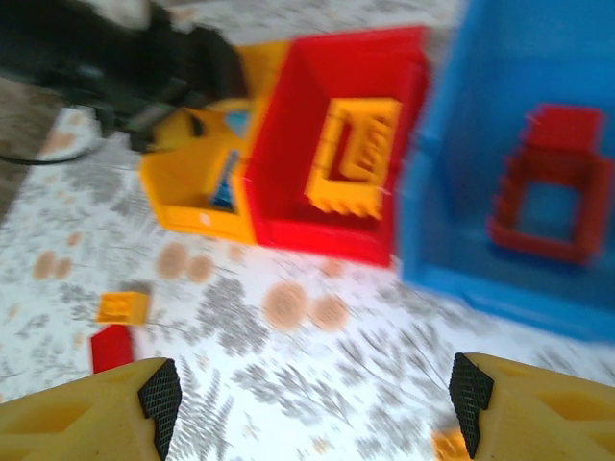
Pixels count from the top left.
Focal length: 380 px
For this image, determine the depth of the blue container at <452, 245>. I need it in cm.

Approximately 28.6 centimetres.

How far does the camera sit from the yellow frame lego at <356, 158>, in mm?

I'd say 313 millimetres.

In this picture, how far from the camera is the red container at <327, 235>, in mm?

Estimated at 287 millimetres.

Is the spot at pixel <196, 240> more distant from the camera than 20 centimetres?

yes

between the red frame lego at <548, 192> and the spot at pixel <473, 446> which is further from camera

The more distant is the red frame lego at <548, 192>.

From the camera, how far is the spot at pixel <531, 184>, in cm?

27.9 centimetres, roughly.

